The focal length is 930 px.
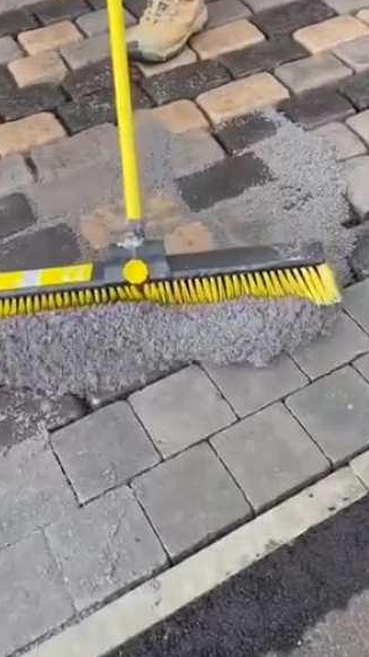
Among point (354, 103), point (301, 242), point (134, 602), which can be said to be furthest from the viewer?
point (354, 103)

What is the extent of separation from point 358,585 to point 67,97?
1.64 meters

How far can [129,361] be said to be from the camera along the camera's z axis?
6.56 ft

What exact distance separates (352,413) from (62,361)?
24.4 inches

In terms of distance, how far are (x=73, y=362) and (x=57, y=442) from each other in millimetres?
180

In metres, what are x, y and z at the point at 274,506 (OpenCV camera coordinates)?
(0.17, 0.34, 1.79)

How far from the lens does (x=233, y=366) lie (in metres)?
2.01

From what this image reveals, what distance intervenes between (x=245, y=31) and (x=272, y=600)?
6.00 ft

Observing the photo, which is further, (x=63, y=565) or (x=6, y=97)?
(x=6, y=97)

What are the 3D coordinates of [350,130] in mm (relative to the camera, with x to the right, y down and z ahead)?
(448, -535, 2492)

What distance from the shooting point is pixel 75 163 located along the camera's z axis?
2469 mm

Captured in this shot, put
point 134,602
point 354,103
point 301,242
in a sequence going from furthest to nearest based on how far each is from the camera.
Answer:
1. point 354,103
2. point 301,242
3. point 134,602

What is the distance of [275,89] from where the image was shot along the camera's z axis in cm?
264

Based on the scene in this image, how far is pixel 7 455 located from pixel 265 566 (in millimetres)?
565

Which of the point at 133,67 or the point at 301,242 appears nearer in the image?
the point at 301,242

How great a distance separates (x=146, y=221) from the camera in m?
2.30

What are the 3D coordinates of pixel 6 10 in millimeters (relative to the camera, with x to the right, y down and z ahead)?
(-583, -1039, 3019)

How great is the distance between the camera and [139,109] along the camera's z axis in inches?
103

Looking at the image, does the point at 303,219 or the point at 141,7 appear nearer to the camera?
the point at 303,219

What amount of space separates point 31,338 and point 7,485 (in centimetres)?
31

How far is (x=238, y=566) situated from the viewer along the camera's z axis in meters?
1.72

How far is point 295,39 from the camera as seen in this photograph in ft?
9.20

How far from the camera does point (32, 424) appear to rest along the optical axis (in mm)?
1937
